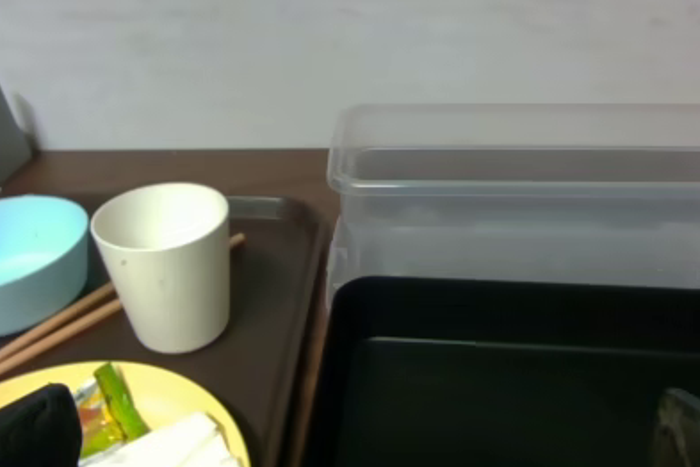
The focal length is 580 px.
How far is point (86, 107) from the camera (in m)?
0.602
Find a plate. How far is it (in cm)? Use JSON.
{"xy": [170, 396], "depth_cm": 30.8}
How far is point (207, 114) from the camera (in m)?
0.602
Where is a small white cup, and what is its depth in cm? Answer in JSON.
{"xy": [157, 255], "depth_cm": 29.8}
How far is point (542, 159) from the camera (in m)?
0.480
